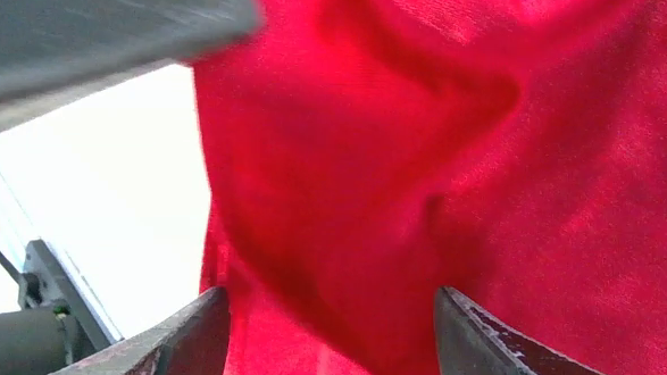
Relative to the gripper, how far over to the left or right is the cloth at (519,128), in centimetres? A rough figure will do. 5 centimetres to the right
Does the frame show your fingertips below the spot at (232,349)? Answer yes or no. no
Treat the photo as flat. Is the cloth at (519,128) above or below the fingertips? above
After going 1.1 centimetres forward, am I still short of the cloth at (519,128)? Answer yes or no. yes
